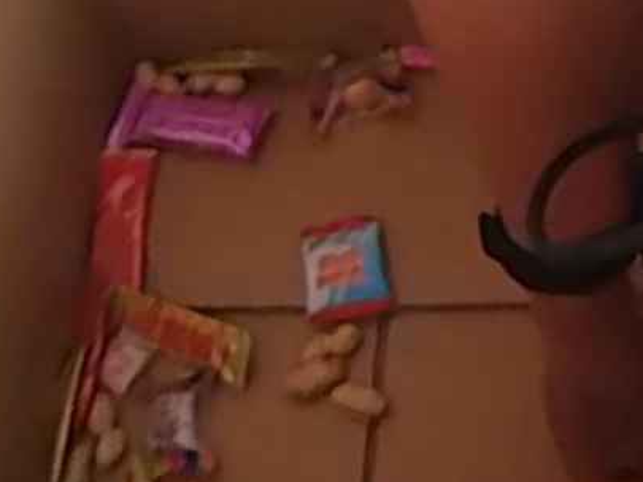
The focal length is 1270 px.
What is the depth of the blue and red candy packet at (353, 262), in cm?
70.8
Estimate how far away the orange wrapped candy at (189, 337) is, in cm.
69.6
